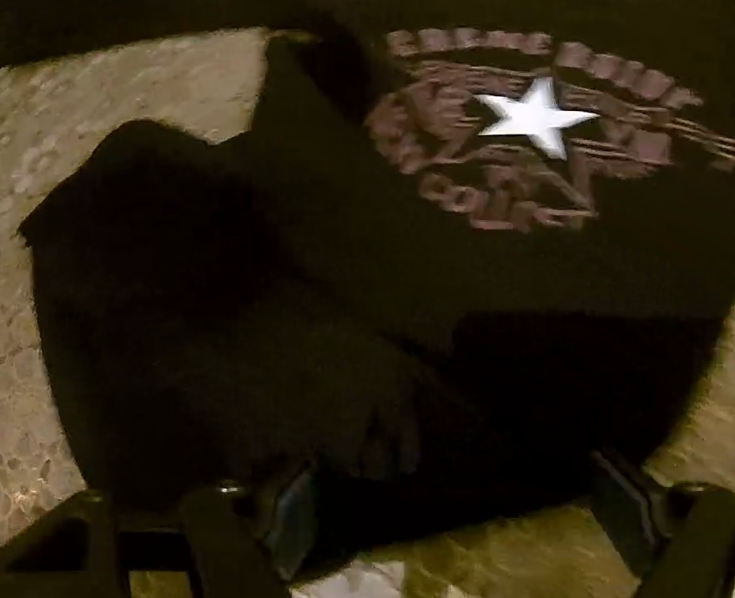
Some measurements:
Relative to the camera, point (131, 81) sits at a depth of 32 cm.
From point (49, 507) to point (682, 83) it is 34 cm.
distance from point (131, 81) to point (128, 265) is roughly 14 cm
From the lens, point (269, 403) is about 19 cm away.
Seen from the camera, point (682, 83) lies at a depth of 28 cm.
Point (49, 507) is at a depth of 18 cm.
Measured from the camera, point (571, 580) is 16 cm away.
